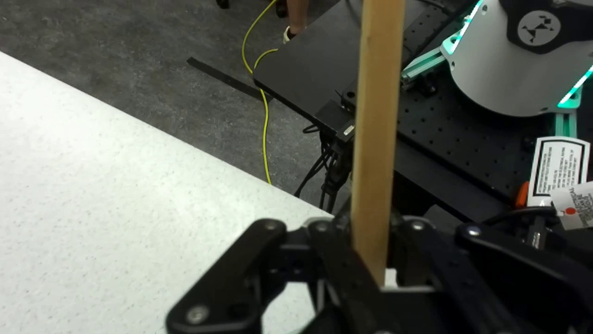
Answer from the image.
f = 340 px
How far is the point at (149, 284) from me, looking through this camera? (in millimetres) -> The depth is 292 mm.
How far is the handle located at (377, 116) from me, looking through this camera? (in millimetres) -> The depth is 134 mm.
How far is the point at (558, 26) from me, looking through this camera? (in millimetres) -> The depth is 338 mm.
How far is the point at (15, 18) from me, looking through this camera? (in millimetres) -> The depth is 1725 mm.
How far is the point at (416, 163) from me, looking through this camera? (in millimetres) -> The depth is 437 mm.
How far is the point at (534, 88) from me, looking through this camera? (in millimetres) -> The depth is 399 mm.
